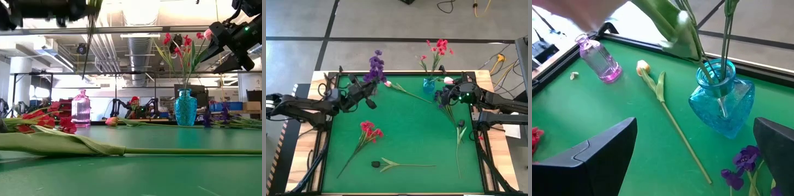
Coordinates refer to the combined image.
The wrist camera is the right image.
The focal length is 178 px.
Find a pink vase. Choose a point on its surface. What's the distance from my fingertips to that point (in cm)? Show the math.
Where the fingertips would meet: pixel (700, 126), depth ≈ 10.9 cm
Pink vase: pixel (598, 59), depth ≈ 42.9 cm
Ahead = object depth - fingertip depth = 42.9 - 10.9 = 32.0 cm
Right of the fingertips ≈ -21.5 cm
Down from the fingertips ≈ -11.0 cm
Straight-line distance = sqrt(ahead^2 + right^2 + down^2) = sqrt(32.0^2 + (-21.5)^2 + (-11.0)^2) = 40.1 cm
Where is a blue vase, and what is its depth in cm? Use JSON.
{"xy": [723, 103], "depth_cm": 21.0}
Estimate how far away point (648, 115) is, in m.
0.369
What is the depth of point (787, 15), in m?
1.731
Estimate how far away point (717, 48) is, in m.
1.751
